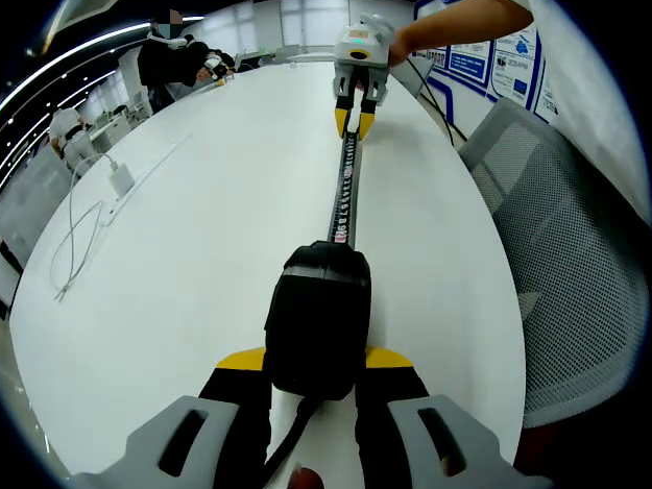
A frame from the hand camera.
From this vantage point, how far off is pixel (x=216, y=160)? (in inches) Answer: 12.7 inches
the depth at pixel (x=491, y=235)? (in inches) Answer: 8.5 inches
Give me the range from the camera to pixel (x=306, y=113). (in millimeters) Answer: 437 millimeters
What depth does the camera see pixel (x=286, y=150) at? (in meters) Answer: 0.323 meters
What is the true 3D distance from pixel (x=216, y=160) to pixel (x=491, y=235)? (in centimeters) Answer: 42.3 centimeters
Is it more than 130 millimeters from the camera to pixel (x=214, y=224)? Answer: Yep
